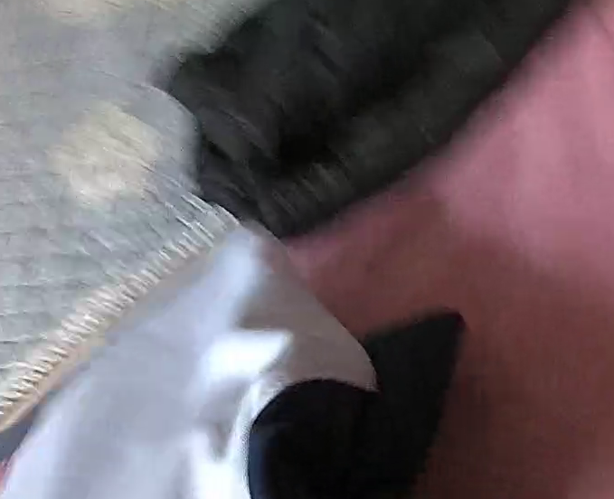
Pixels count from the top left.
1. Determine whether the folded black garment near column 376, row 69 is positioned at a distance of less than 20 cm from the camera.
Nope
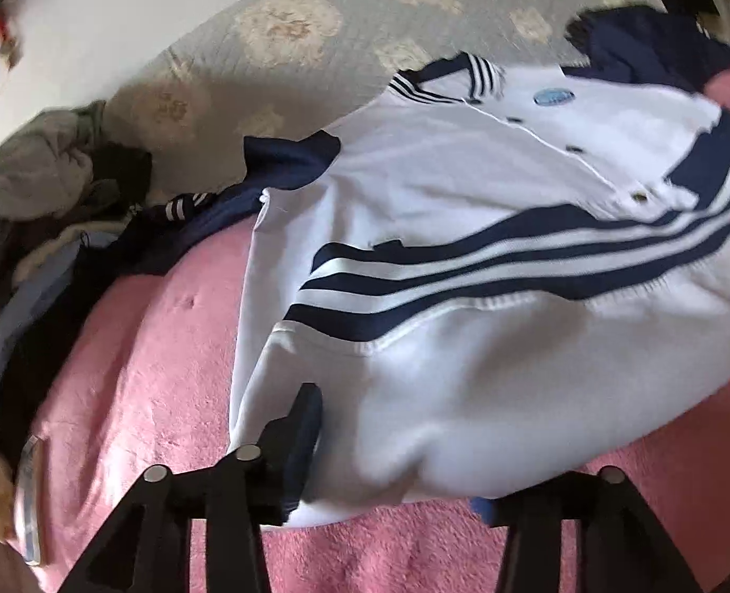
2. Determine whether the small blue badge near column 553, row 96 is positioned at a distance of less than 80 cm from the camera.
Yep
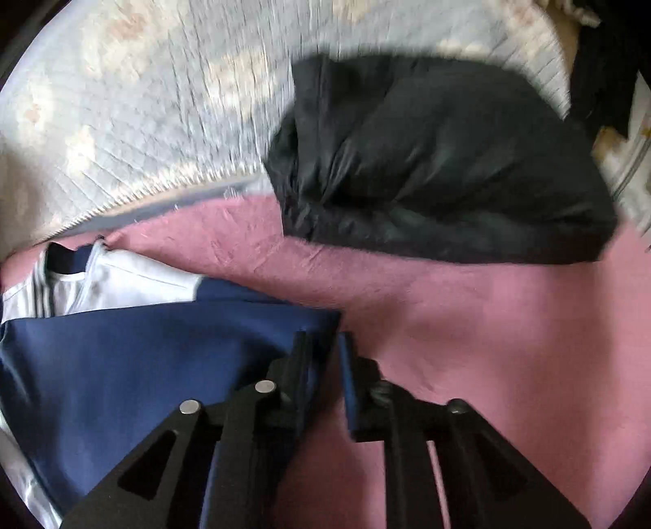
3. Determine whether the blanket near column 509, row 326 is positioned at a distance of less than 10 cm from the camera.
Nope
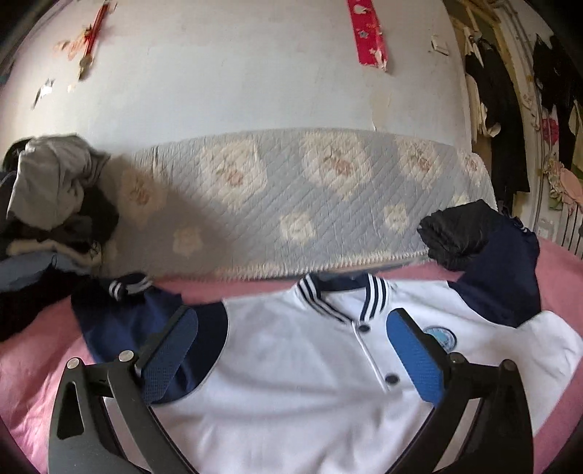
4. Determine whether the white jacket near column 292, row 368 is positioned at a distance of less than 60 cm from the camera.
Yep
